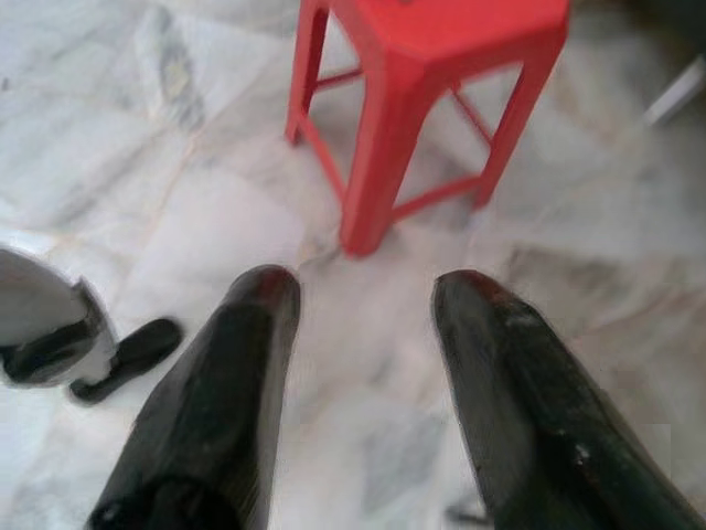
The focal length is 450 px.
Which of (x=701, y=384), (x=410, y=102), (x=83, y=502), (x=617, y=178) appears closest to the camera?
(x=410, y=102)

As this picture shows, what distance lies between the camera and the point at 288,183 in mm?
920

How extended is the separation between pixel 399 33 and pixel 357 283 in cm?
46.7

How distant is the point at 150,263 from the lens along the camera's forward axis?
0.835 m

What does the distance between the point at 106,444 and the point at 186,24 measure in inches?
36.62

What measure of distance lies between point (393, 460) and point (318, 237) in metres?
0.427

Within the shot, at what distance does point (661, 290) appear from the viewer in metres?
0.898

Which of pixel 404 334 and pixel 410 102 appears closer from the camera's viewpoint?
pixel 410 102

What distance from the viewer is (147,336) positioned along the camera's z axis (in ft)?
2.464

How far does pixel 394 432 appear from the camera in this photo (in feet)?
2.504

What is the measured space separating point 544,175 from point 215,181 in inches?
27.71

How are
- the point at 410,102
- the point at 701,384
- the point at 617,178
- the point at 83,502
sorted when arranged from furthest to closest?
1. the point at 617,178
2. the point at 701,384
3. the point at 83,502
4. the point at 410,102

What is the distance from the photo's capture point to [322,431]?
0.756 metres

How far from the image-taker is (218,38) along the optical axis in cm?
105.2

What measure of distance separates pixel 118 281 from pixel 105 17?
0.681 metres

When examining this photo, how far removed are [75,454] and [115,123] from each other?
651mm

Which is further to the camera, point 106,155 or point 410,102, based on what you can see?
point 106,155

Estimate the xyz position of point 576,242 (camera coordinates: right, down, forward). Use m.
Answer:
(0.467, -0.043, 0.918)

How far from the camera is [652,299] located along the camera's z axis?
2.921ft

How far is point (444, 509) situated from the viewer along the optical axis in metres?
0.727

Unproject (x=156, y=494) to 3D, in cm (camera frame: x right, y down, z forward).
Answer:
(-3.4, 4.0, 7.7)

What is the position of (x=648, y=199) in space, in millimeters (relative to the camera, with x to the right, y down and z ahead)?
(649, -140, 964)

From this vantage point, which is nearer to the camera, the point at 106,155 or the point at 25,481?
the point at 25,481
